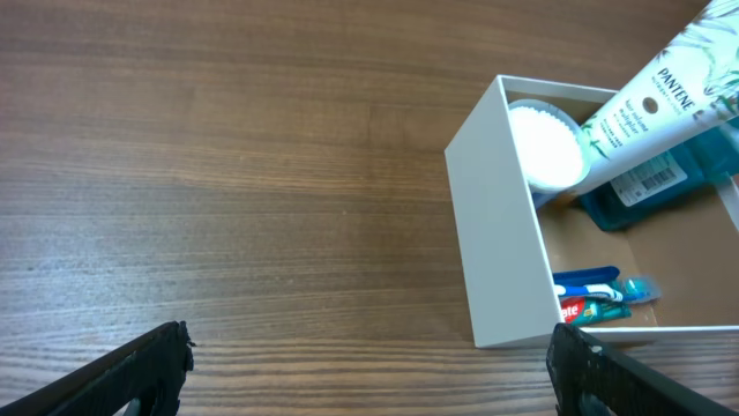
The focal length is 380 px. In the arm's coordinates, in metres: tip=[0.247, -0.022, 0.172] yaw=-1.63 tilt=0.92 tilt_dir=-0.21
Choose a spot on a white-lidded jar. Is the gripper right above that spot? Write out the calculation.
White-lidded jar: at (552, 150)
Going straight down, the gripper lands at: (314, 372)
Gap right in the image ≈ 0.165 m
Gap up in the image ≈ 0.155 m
Image right, in the arm's axes = (cos(yaw), sin(yaw)) = (cos(-1.63), sin(-1.63)) = (-0.059, -0.998)
Image up, in the arm's axes = (-sin(yaw), cos(yaw)) = (0.998, -0.059)
Move = gap right · image right + gap up · image up = 0.165 · (-0.059, -0.998) + 0.155 · (0.998, -0.059) = (0.145, -0.174) m
Target = tip + move = (0.247, -0.022) + (0.145, -0.174) = (0.392, -0.196) m
Length of the move = √(0.145² + (-0.174)²) = 0.226 m
Lined up (within 0.02 m)? 0.226 ≥ 0.02, so no
